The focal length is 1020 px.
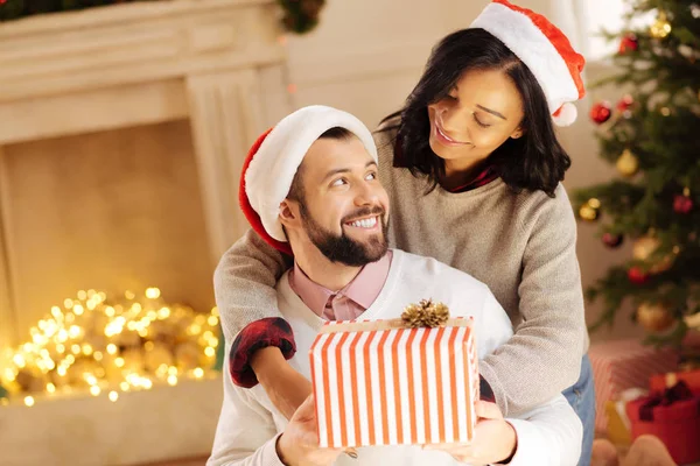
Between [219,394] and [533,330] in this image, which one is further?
[219,394]

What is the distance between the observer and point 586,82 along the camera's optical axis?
3.67 meters

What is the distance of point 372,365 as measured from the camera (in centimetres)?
116

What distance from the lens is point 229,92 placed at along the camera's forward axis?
3.62 meters

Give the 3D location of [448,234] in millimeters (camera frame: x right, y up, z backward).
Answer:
(172, -3, -1779)

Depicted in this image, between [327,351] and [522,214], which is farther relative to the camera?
[522,214]

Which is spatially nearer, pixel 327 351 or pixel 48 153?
pixel 327 351

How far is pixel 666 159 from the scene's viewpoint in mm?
2982

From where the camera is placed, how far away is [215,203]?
364 centimetres

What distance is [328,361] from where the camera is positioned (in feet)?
3.81

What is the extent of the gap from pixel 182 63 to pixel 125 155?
602 mm

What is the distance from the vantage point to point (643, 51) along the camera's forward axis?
10.2 feet

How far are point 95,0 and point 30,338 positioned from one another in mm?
1373

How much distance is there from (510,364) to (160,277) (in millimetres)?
2793

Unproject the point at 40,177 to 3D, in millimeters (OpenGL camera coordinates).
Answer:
(-1222, 219, -4027)

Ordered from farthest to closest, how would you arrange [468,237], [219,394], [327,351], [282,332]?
[219,394] > [468,237] > [282,332] > [327,351]

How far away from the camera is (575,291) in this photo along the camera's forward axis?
1616 mm

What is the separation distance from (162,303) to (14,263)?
2.03 feet

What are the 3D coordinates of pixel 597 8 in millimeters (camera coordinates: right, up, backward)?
(932, 844, -3836)

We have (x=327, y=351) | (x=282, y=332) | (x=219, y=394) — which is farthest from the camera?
(x=219, y=394)

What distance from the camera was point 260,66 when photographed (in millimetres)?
3621

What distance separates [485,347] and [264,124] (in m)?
2.24

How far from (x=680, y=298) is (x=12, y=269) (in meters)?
2.52
